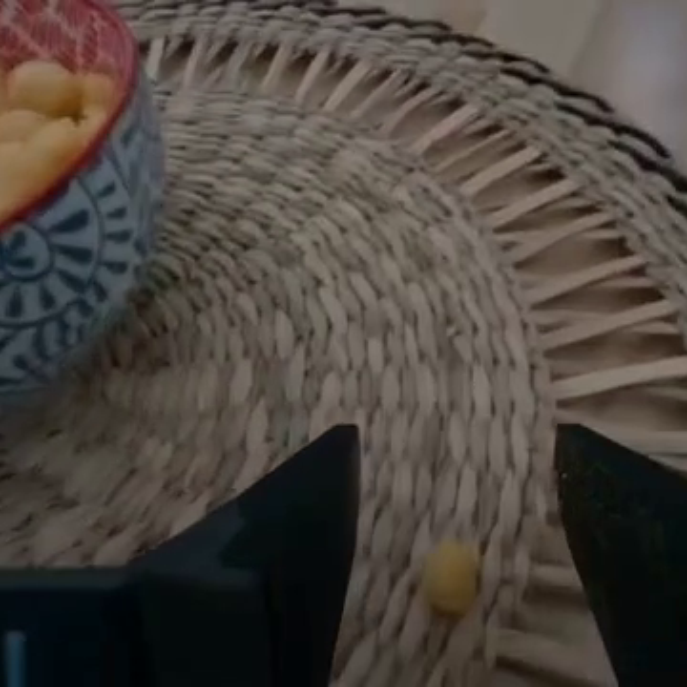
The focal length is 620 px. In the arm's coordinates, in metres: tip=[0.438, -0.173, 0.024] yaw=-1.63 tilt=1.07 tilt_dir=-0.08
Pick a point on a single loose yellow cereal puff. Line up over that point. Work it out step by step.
Single loose yellow cereal puff: at (453, 575)
Where the gripper would land: (453, 521)
Offset right in the image ~ 0.000 m
Offset up in the image ~ -0.011 m
Image right, in the arm's axes = (cos(yaw), sin(yaw)) = (cos(-1.63), sin(-1.63)) = (-0.059, -0.998)
Image up, in the arm's axes = (-sin(yaw), cos(yaw)) = (0.998, -0.059)
Move = offset right * image right + offset up * image up = 0.000 * (-0.059, -0.998) + (-0.011) * (0.998, -0.059) = (-0.011, 0.001) m
Goal = tip + move = (0.438, -0.173) + (-0.011, 0.001) = (0.427, -0.172) m
Distance to move = sqrt((-0.011)**2 + 0.001**2) = 0.011 m
Lined up before moving (within 0.02 m)? 0.011 < 0.02, so yes
